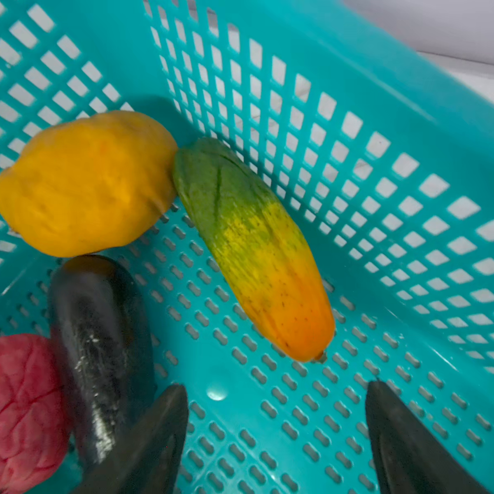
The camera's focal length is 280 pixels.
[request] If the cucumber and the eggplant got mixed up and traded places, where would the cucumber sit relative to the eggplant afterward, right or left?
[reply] Left.
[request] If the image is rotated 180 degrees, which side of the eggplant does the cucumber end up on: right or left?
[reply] Left.
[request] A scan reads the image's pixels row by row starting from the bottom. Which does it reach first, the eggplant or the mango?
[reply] The eggplant.
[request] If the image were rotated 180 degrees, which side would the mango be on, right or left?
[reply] Right.
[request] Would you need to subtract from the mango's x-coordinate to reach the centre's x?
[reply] No.
